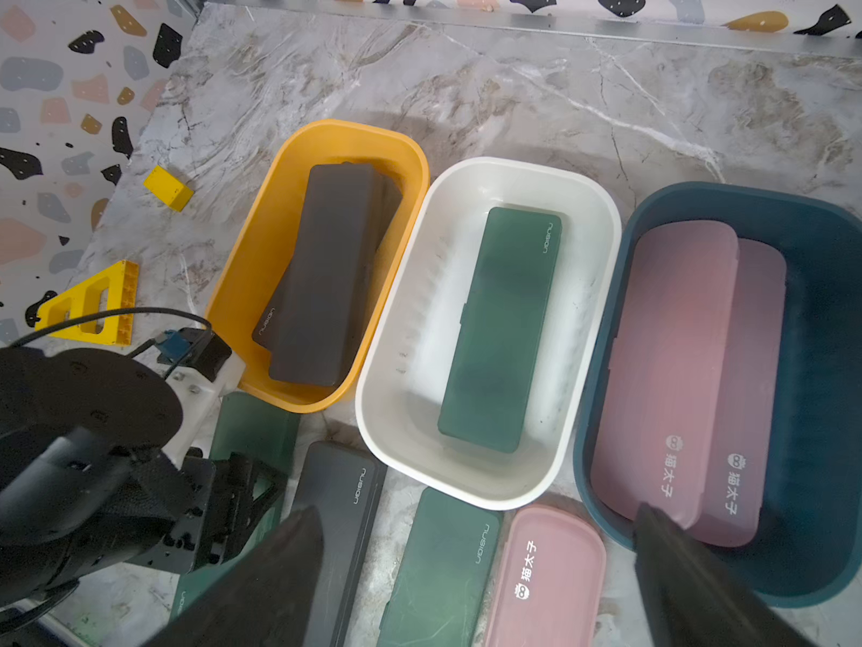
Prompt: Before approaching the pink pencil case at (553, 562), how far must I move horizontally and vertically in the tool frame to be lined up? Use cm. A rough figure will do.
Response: 5 right, 19 down

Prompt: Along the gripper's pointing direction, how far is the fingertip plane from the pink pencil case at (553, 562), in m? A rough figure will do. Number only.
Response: 0.11

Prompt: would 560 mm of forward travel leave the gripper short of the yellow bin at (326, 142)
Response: No.

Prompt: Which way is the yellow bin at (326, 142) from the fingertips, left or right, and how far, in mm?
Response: 157 left

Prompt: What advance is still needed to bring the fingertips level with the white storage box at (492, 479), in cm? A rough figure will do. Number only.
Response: 14

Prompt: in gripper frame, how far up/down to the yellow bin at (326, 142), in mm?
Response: 75 up

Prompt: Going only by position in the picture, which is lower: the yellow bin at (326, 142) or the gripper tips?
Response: The gripper tips.

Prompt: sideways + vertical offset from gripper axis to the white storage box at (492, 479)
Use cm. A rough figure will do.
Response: 1 right, 14 down

